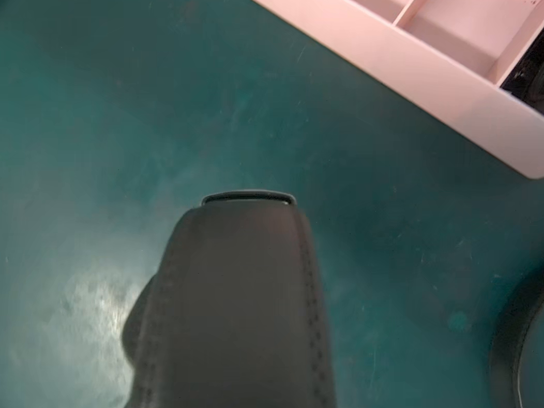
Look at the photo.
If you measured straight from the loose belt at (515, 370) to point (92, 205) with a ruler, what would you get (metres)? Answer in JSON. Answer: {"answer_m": 0.351}
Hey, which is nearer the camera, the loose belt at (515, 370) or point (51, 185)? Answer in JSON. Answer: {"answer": "loose belt at (515, 370)"}
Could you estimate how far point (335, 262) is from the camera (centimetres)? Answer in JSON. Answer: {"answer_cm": 30.5}
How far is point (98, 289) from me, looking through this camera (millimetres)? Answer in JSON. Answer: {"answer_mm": 306}
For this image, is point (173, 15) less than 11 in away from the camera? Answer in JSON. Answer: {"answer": false}
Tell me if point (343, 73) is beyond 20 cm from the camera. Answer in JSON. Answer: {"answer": true}
